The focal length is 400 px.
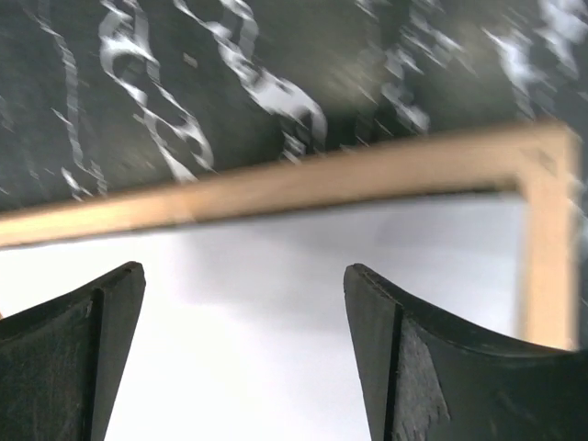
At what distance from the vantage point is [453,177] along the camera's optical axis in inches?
6.29

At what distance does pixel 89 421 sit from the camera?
97 mm

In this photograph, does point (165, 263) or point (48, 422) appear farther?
point (165, 263)

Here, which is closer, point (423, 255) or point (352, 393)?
point (423, 255)

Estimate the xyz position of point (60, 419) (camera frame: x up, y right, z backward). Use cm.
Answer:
(-4.4, -5.1, -8.2)

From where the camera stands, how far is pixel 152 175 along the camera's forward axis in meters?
0.20

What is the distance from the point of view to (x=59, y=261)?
0.23 meters

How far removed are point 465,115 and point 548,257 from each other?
6.4 centimetres

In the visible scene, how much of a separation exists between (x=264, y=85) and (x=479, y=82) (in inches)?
3.25

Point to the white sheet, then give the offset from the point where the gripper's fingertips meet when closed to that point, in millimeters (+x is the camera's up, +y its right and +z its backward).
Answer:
(424, 248), offset (7, 76, -30)

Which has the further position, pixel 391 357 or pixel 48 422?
pixel 391 357

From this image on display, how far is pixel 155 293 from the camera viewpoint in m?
0.22

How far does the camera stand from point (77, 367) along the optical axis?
91 millimetres

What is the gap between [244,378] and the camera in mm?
232

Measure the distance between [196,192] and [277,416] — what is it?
14.8 centimetres

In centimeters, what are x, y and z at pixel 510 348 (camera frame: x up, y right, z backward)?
(-2.2, 3.7, -7.1)

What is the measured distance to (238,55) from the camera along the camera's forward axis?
0.17 meters

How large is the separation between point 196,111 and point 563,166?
0.15 m
